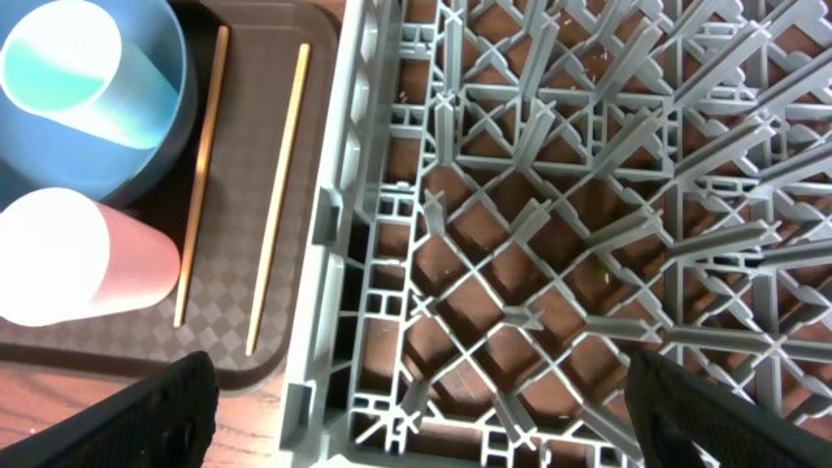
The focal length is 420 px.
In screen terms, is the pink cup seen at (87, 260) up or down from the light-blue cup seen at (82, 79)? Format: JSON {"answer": "down"}
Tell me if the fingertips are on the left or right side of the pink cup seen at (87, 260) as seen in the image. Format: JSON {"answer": "right"}
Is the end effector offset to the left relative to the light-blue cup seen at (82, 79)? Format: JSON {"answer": false}
